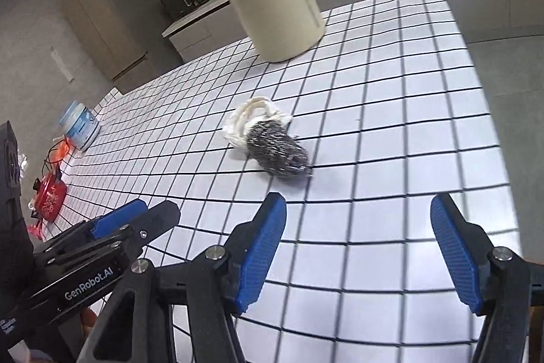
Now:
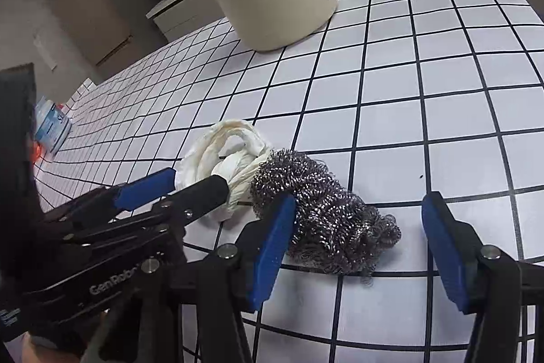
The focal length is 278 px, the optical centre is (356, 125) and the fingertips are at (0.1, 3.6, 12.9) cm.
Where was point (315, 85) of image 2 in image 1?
[307, 82]
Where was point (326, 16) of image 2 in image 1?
[317, 39]
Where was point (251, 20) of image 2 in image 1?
[267, 42]
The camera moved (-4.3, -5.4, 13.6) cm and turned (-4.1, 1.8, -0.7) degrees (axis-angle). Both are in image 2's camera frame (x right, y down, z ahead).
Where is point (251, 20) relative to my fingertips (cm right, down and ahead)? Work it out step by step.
Match in image 1: (267, 42)
Lens distortion: too large to triangulate
Estimated depth: about 25.8 cm
Right of the camera: about -10.9 cm
Down from the camera: about -10.8 cm
From the fingertips = (right, down, depth) - fingertips = (-10.9, -10.8, 25.8) - (0.1, 3.6, 12.9) = (-11.0, -14.4, 12.9) cm
Between the fingers? no
